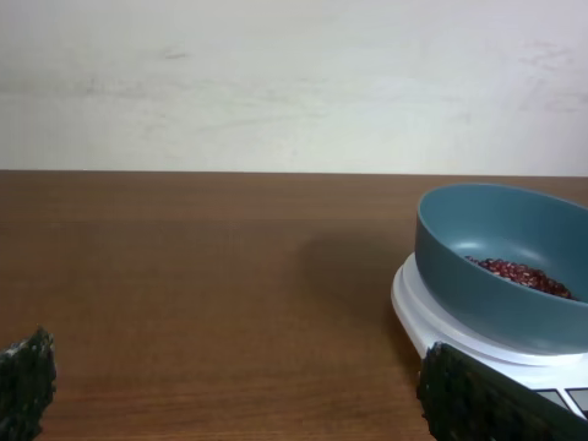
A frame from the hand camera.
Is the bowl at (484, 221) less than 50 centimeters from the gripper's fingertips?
Yes
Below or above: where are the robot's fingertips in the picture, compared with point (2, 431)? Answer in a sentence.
In the picture, the robot's fingertips are above point (2, 431).
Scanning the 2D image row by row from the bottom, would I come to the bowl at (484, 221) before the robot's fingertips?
No.
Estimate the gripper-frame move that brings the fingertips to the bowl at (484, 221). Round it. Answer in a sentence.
The fingertips will meet the bowl at (484, 221) after a gripper-frame move of 23 centimeters right, 9 centimeters down and 27 centimeters forward.
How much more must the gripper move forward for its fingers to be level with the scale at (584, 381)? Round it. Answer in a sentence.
In the gripper's forward direction, the gap from the tips to the scale measures 13 centimeters.
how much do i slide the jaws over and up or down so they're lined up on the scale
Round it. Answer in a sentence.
The in-plane displacement between the gripper axis and the scale amounts to 24 centimeters right and 15 centimeters down.
